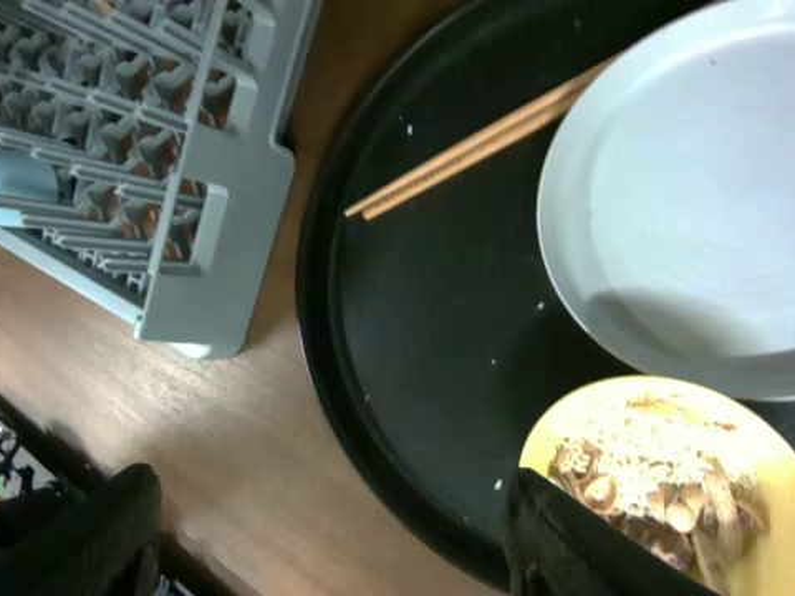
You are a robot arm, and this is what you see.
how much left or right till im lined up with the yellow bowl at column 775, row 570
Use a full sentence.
Lining my fingers up with the yellow bowl takes a sideways move of 19.8 cm to the right.
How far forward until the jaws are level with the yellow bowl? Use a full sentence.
The along-axis distance from the fingertips to the yellow bowl works out to 9.4 cm.
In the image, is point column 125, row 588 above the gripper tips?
No.
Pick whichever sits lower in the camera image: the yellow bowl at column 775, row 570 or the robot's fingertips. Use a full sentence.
In the camera image, the yellow bowl at column 775, row 570 appears lower than the robot's fingertips.
